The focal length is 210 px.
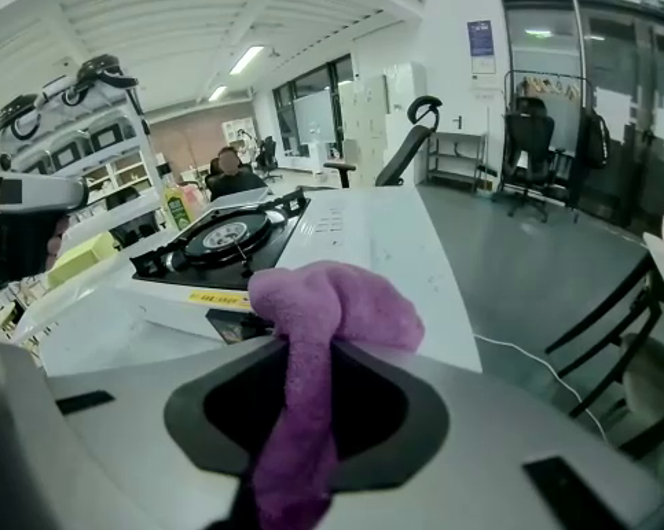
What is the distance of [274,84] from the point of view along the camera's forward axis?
13.279ft

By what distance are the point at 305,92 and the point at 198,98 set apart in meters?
2.756

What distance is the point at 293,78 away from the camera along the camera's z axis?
150.25 inches

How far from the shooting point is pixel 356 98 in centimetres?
255.2

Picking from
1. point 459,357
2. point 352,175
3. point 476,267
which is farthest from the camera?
point 352,175

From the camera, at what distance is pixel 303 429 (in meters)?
0.087

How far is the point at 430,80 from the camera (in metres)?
2.012

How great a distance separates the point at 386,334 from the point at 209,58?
15.069 feet

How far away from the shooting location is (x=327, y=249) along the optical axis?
0.211 metres

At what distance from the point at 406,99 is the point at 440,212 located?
158.9 cm

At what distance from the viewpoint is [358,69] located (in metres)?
2.572

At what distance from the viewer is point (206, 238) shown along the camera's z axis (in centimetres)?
27.2

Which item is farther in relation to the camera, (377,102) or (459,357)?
(377,102)

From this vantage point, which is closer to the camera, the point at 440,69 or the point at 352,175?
the point at 440,69

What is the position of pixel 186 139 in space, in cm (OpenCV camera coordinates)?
(-362.2, -307.7, 385.1)

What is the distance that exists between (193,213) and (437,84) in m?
3.229

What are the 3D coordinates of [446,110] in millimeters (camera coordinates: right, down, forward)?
(1564, -1970, 2129)

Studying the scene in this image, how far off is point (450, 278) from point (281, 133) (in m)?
6.207

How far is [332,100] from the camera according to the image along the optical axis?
3.602 metres

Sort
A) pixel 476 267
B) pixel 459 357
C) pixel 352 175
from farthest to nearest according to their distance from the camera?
pixel 352 175, pixel 476 267, pixel 459 357

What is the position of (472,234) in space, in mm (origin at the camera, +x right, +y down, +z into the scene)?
(1273, -248, 1700)

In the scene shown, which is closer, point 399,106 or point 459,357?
point 459,357

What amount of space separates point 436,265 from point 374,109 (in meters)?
3.170
